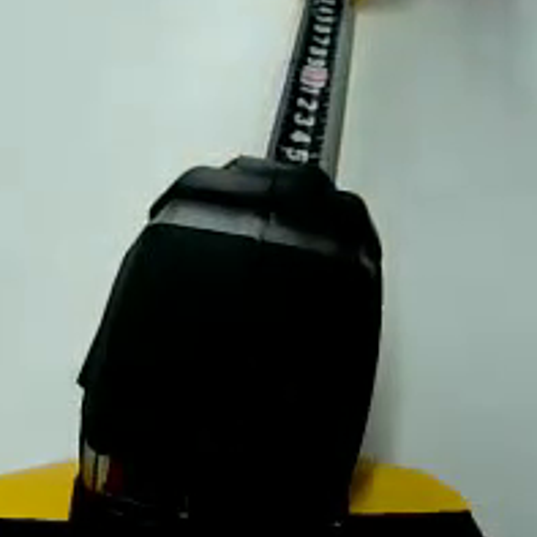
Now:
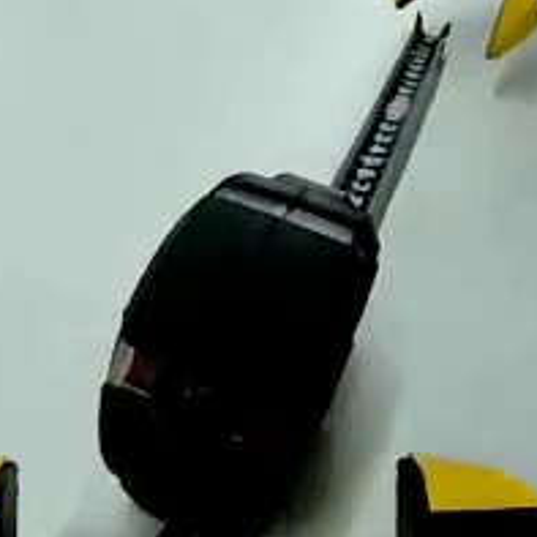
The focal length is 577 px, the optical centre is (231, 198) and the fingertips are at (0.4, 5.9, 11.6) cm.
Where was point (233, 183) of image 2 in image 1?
[182, 192]
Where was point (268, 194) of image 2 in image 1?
[230, 202]
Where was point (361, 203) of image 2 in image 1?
[310, 164]
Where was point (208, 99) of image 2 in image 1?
[112, 68]
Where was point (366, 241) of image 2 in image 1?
[363, 243]
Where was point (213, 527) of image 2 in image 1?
out of view
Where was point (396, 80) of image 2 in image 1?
[306, 38]
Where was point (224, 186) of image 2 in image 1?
[172, 198]
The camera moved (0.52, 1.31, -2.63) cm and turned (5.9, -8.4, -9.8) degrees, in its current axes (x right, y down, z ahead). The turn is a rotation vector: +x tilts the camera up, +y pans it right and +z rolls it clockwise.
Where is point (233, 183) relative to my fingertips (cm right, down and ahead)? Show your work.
Same point in image 1: (182, 192)
Lens distortion: small
Without the rotation = (182, 192) rotated by (-5.9, 8.4, 9.8) degrees = (263, 250)
Shift in y = 250 - 183 = 67 px
Pixels from centre = 250 - 198 = 52 px
Depth = (focal length * move down - pixels from centre * move ahead) / shift = (577 * 1.31 - 52 * (-2.63)) / 67 = (755.87 - (-136.76)) / 67 = 892.63 / 67 = 13.3 cm
Right of the camera = (x - centre x) * depth / focal length = (233 - 231) * 13.3 / 577 = 0.0 cm
Down from the camera = (y - centre y) * depth / focal length = (183 - 198) * 13.3 / 577 = -0.3 cm
From the fingertips = (right, down, depth) - fingertips = (0.0, -0.3, 13.3) - (0.4, 5.9, 11.6) = (-0.4, -6.2, 1.7) cm
If I closed now, would that point be between the fingertips? no
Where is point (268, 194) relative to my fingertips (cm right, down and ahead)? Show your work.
Same point in image 1: (230, 202)
Lens distortion: small
Without the rotation = (230, 202) rotated by (-5.9, 8.4, 9.8) degrees = (309, 269)
Shift in y = 269 - 194 = 75 px
Pixels from centre = 269 - 198 = 71 px
Depth = (focal length * move down - pixels from centre * move ahead) / shift = (577 * 1.31 - 71 * (-2.63)) / 75 = (755.87 - (-186.73)) / 75 = 942.6 / 75 = 12.6 cm
Right of the camera = (x - centre x) * depth / focal length = (268 - 231) * 12.6 / 577 = 0.8 cm
Down from the camera = (y - centre y) * depth / focal length = (194 - 198) * 12.6 / 577 = -0.1 cm
From the fingertips = (right, down, depth) - fingertips = (0.8, -0.1, 12.6) - (0.4, 5.9, 11.6) = (0.4, -6.0, 1.0) cm
If I closed now, would that point be between the fingertips? no
